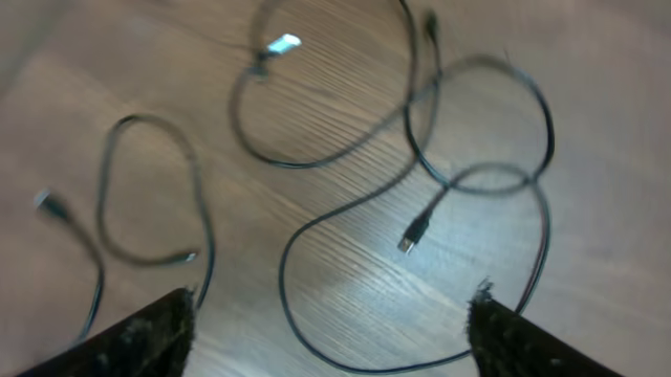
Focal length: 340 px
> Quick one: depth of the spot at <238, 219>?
362 millimeters.
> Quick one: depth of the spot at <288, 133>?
372 millimeters.
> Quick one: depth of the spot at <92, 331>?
353 millimeters.
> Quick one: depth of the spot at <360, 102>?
374 millimeters.
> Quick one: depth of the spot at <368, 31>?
384 millimeters.
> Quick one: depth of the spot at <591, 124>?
366 millimeters.
